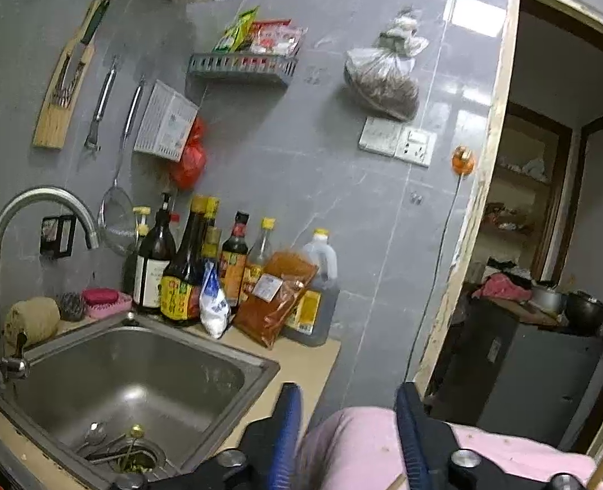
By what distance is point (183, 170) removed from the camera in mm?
801

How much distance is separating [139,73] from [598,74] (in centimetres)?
200.0

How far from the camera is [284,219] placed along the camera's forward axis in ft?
2.75

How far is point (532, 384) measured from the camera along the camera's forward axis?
102.0 cm

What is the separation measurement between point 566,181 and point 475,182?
1.53 m

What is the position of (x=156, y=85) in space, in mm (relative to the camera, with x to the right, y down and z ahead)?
(-335, -372, 680)

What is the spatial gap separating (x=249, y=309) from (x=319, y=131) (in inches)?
17.65

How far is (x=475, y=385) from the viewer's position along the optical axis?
1.21 metres

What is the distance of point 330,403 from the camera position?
2.719 ft

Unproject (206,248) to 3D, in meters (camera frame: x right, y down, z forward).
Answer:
(-0.217, 0.004, 0.767)

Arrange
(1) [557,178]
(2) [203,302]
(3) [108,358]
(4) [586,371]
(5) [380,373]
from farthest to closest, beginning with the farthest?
(1) [557,178], (4) [586,371], (5) [380,373], (2) [203,302], (3) [108,358]

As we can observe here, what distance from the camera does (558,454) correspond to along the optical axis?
0.37 meters

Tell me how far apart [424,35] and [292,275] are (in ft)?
2.31

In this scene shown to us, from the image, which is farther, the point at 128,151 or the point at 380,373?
the point at 380,373

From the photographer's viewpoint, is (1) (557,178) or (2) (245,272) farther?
(1) (557,178)

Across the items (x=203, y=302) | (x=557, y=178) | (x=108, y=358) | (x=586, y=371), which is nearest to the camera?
(x=108, y=358)

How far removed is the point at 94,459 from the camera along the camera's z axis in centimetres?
41.9

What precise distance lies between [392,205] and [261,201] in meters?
0.32

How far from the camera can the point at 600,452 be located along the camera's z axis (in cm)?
63.3

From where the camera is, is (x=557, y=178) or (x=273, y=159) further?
(x=557, y=178)

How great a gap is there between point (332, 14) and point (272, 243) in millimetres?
655

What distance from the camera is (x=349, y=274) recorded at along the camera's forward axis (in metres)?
0.81

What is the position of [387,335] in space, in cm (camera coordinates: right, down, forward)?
(20.6, 21.5, 79.5)
